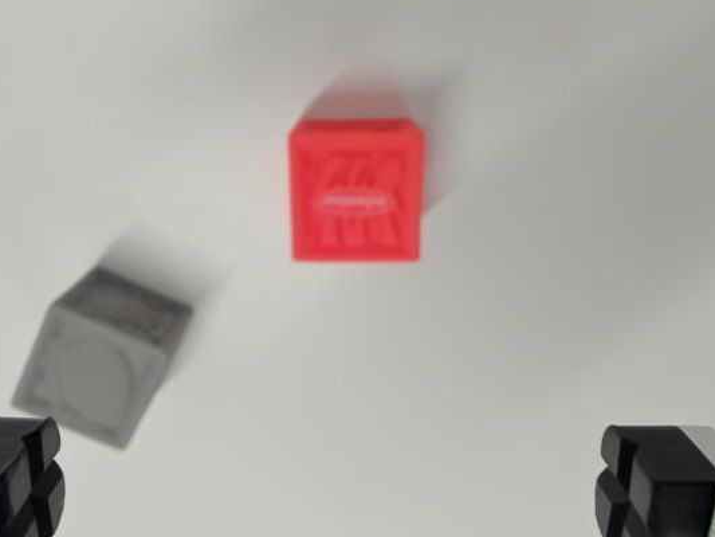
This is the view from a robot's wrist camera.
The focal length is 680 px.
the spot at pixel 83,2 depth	297 mm
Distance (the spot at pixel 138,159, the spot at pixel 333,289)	113 mm
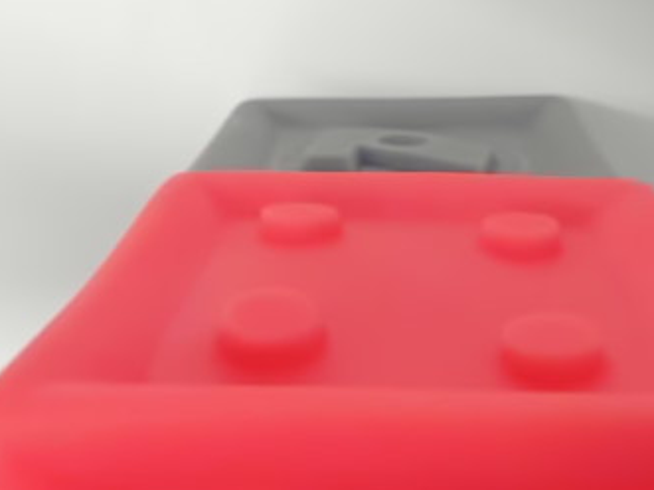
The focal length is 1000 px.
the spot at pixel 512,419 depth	66 mm
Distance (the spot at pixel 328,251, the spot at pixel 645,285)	27 mm
